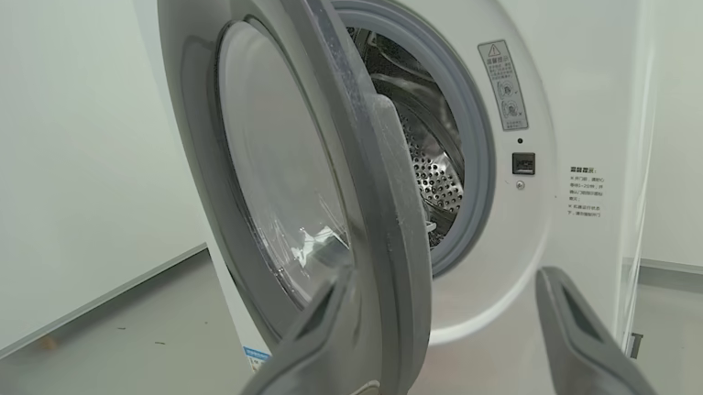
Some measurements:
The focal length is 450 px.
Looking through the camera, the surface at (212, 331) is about one thousand one hundred eighty-two millimetres away.
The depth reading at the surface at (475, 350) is four hundred ninety-seven millimetres.
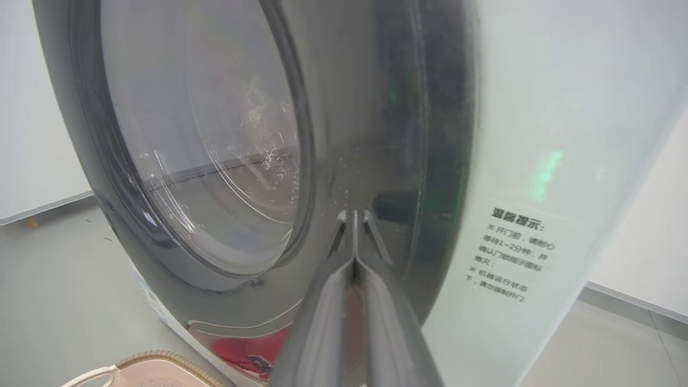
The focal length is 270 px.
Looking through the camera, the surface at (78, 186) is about eight hundred seventy-six millimetres away.
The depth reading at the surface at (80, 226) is nine hundred six millimetres.
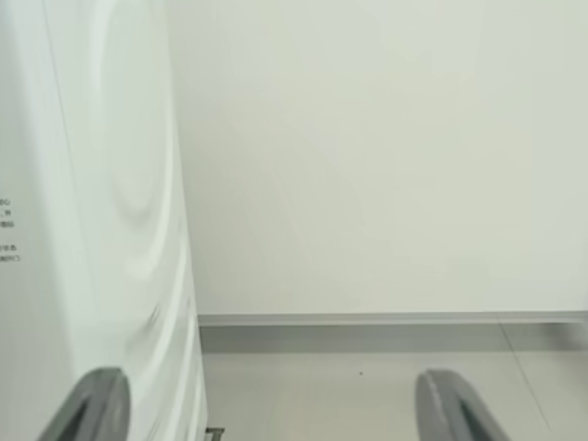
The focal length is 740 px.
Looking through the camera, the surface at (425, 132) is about one thousand twenty-five millimetres away.
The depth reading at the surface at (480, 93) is one thousand three millimetres.
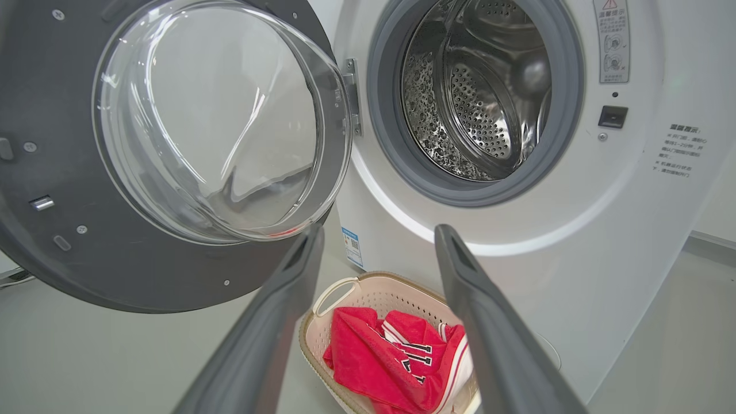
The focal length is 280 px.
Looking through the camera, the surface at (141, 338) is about six hundred ninety-four millimetres away.
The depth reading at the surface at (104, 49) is two hundred thirty-one millimetres.
